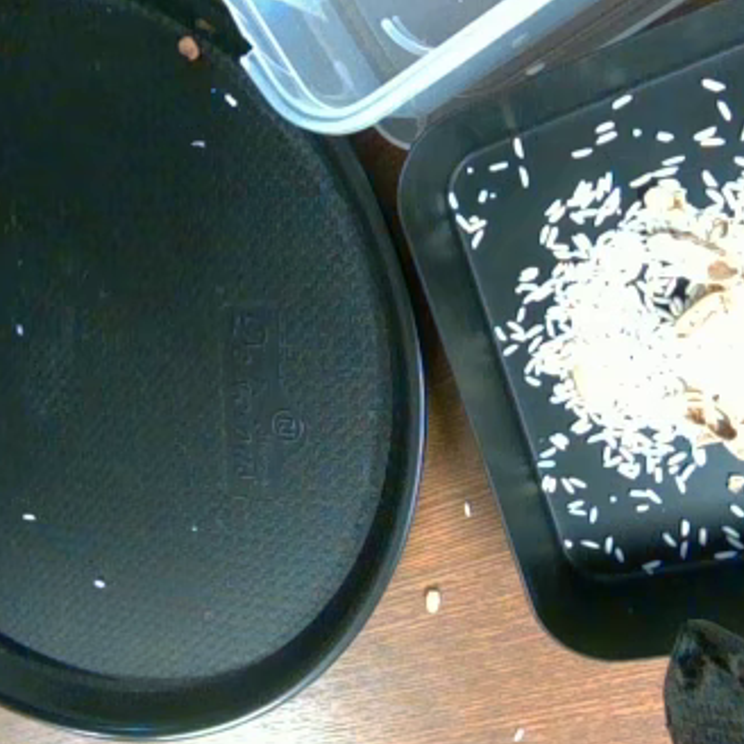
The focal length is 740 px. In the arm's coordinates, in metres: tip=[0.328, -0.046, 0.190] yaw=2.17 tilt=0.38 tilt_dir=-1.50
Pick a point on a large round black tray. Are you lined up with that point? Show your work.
Large round black tray: pixel (71, 366)
Where the gripper would land: (484, 366)
Gap right in the image ≈ -0.187 m
Gap up in the image ≈ -0.016 m
Image right, in the arm's axes = (cos(yaw), sin(yaw)) = (cos(2.17), sin(2.17)) = (-0.564, 0.826)
Image up, in the arm's axes = (-sin(yaw), cos(yaw)) = (-0.826, -0.564)
Move = gap right * image right + gap up * image up = -0.187 * (-0.564, 0.826) + (-0.016) * (-0.826, -0.564) = (0.119, -0.145) m
Target = tip + move = (0.328, -0.046) + (0.119, -0.145) = (0.447, -0.191) m
Distance to move = sqrt(0.119^2 + (-0.145)^2) = 0.188 m
Lined up (within 0.02 m)? 0.188 >= 0.02, so no
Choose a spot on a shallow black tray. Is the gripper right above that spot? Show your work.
Shallow black tray: pixel (502, 459)
Where the gripper would land: (484, 366)
Gap right in the image ≈ 0.009 m
Gap up in the image ≈ -0.033 m
Image right, in the arm's axes = (cos(yaw), sin(yaw)) = (cos(2.17), sin(2.17)) = (-0.564, 0.826)
Image up, in the arm's axes = (-sin(yaw), cos(yaw)) = (-0.826, -0.564)
Move = gap right * image right + gap up * image up = 0.009 * (-0.564, 0.826) + (-0.033) * (-0.826, -0.564) = (0.022, 0.026) m
Target = tip + move = (0.328, -0.046) + (0.022, 0.026) = (0.350, -0.020) m
Distance to move = sqrt(0.022^2 + 0.026^2) = 0.034 m
Lined up (within 0.02 m)? 0.034 >= 0.02, so no
